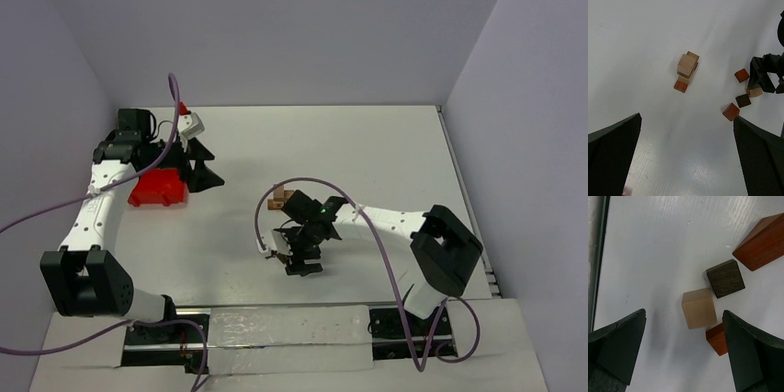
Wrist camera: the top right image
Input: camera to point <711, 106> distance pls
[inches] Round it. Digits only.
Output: 16
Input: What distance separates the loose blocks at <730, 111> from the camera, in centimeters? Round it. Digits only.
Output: 38
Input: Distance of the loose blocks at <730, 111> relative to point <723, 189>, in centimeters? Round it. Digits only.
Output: 18
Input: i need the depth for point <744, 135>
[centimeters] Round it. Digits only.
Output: 12
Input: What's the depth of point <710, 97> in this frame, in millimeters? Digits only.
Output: 411
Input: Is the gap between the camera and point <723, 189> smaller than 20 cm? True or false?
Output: false
